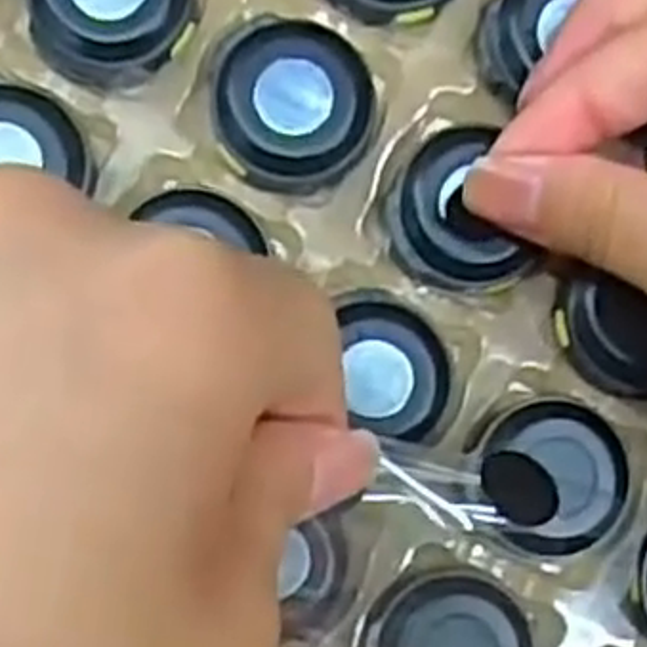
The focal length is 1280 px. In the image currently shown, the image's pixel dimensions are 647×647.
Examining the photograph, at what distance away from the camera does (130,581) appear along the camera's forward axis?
0.12 meters

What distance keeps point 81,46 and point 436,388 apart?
0.286 ft

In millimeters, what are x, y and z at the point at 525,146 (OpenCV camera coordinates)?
(34, -29, 215)

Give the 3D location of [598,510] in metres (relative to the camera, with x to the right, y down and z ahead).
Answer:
(0.049, 0.034, 0.226)

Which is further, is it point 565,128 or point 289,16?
point 289,16

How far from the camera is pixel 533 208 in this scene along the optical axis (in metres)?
0.21

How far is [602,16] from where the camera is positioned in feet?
0.71

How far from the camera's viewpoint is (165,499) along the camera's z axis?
0.13 m

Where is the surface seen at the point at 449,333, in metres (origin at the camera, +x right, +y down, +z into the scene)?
(0.023, 0.002, 0.231)

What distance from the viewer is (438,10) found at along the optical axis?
0.24 meters

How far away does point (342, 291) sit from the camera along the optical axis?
22.7cm

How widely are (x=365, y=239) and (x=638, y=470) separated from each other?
65 mm

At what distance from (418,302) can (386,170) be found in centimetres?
2.4

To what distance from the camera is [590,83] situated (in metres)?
0.21

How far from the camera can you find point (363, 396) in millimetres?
224

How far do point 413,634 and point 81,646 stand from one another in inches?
4.37

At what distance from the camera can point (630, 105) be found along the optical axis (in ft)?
0.69

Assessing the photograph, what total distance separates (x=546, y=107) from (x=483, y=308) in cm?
3.8

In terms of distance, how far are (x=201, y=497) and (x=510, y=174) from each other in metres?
0.10
